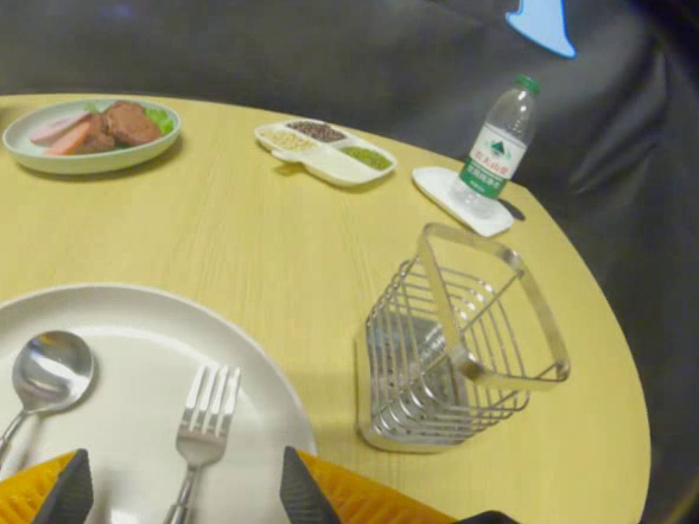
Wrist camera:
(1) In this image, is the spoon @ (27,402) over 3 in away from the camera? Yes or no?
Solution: yes
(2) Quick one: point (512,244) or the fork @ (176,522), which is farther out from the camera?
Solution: point (512,244)
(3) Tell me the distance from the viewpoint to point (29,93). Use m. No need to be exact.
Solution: 0.50
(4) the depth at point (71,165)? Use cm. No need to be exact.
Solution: 28
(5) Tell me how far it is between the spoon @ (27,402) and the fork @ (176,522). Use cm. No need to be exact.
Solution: 11
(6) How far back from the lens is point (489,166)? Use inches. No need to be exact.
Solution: 18
